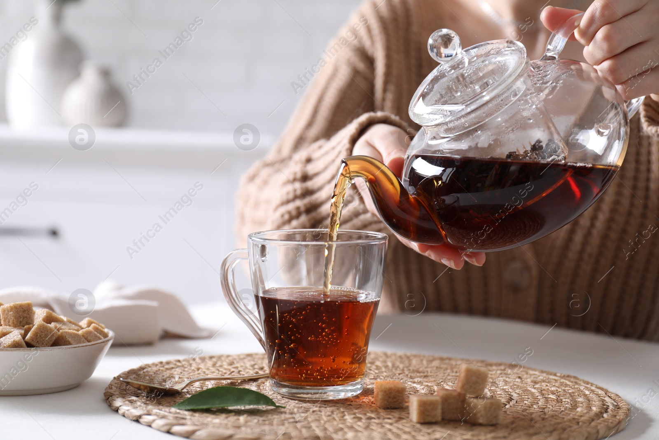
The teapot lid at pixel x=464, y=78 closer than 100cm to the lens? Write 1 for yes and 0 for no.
1

